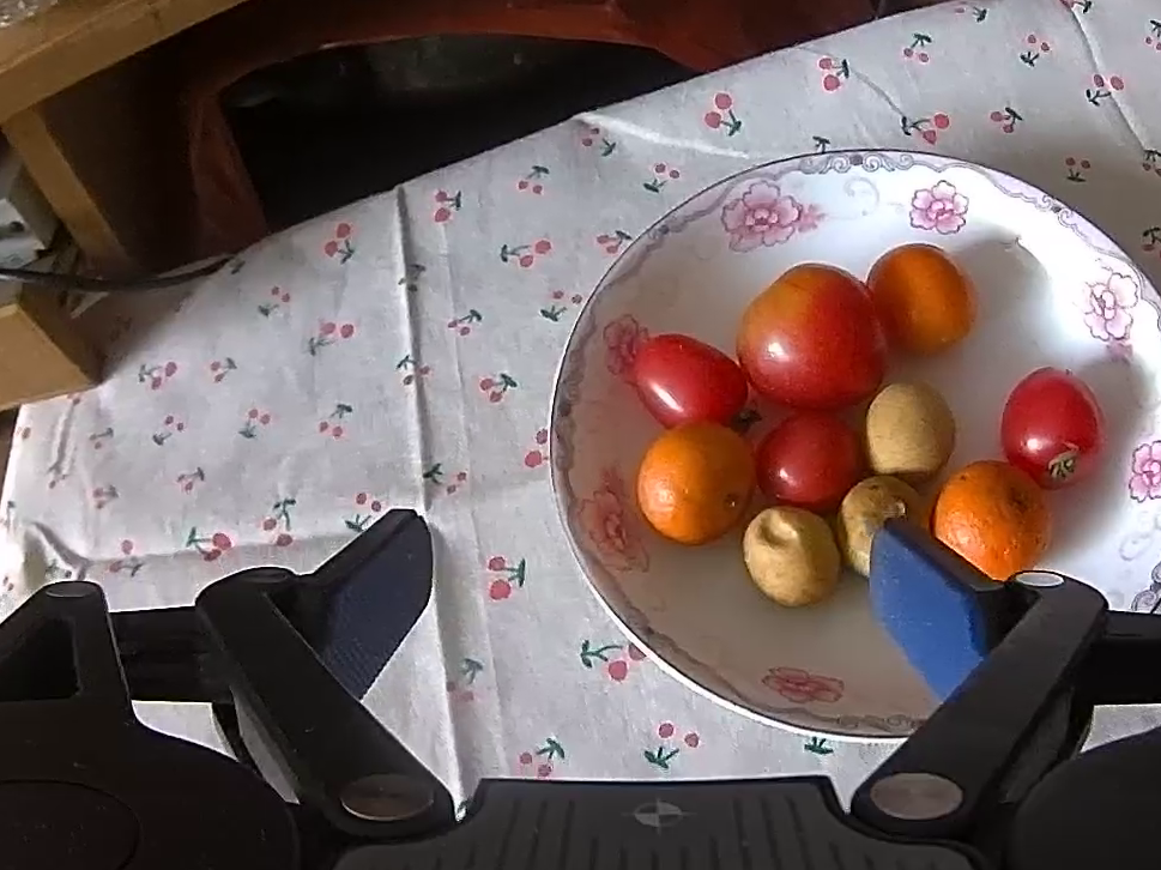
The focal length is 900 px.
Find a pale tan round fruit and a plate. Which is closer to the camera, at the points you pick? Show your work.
Pale tan round fruit: pixel (788, 545), depth ≈ 22.2 cm
Plate: pixel (1062, 297), depth ≈ 26.4 cm
Depths: 22.2 < 26.4
Closer to the camera: pale tan round fruit
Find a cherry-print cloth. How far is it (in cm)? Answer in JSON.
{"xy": [369, 362], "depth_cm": 31.0}
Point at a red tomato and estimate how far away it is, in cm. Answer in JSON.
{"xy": [1054, 427], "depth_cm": 22.5}
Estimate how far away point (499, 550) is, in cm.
26.4
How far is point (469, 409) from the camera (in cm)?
29.4
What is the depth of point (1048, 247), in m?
0.267
